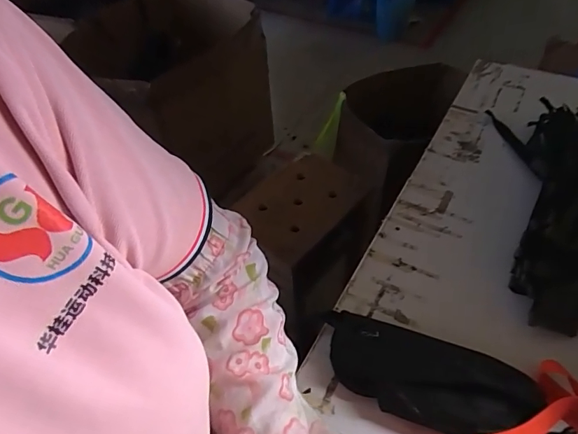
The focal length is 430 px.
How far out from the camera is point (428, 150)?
0.918 meters

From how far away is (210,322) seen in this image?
1.005 ft

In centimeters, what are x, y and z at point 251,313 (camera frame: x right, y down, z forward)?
(-2.7, 7.0, 30.9)

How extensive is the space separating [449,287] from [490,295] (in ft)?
0.202

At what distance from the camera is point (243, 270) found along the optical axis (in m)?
0.328

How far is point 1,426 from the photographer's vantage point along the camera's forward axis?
165 millimetres

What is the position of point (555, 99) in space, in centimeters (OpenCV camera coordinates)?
(60.3, -26.4, 95.8)

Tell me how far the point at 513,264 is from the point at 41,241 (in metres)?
0.707

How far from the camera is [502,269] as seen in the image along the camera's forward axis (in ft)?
2.308

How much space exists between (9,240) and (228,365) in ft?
0.541

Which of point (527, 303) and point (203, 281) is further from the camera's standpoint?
point (527, 303)

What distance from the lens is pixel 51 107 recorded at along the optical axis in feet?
0.614

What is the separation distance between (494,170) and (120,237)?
2.710 ft

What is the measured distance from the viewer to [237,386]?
288 millimetres

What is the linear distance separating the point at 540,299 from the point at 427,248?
190mm

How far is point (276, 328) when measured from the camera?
1.045ft

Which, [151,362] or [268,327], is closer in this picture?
[151,362]

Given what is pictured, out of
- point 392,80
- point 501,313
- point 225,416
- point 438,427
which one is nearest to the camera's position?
point 225,416

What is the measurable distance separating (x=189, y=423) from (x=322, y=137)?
1640 mm

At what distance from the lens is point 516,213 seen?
77.8 centimetres

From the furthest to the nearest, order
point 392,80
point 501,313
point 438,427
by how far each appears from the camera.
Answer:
1. point 392,80
2. point 501,313
3. point 438,427

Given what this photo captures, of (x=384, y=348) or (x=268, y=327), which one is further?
(x=384, y=348)

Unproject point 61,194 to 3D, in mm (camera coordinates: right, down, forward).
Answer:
(-102, -10, 194)
